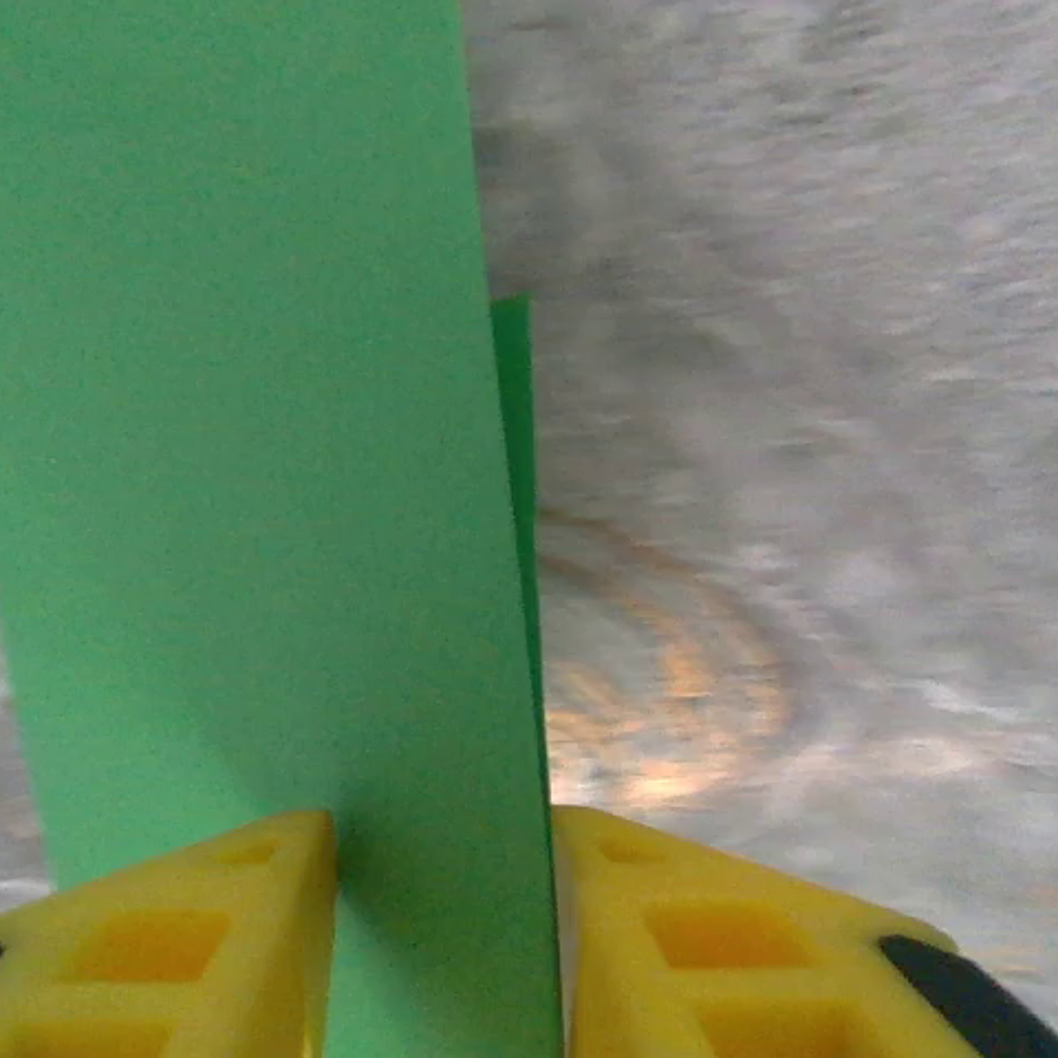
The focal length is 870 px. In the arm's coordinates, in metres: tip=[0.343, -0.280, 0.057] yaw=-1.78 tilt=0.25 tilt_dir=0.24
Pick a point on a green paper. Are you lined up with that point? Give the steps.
Green paper: pixel (186, 221)
Where the gripper would land: (433, 855)
Offset right in the picture ≈ -0.027 m
Offset up in the picture ≈ 0.067 m
Picture right, in the arm's axes = (cos(yaw), sin(yaw)) = (cos(-1.78), sin(-1.78)) = (-0.208, -0.978)
Picture up, in the arm's axes = (-sin(yaw), cos(yaw)) = (0.978, -0.208)
Move = offset right * picture right + offset up * picture up = -0.027 * (-0.208, -0.978) + 0.067 * (0.978, -0.208) = (0.071, 0.012) m
Target = tip + move = (0.343, -0.280) + (0.071, 0.012) = (0.414, -0.268) m
Distance to move = sqrt(0.071^2 + 0.012^2) = 0.072 m
Lined up (within 0.02 m)? 0.072 >= 0.02, so no
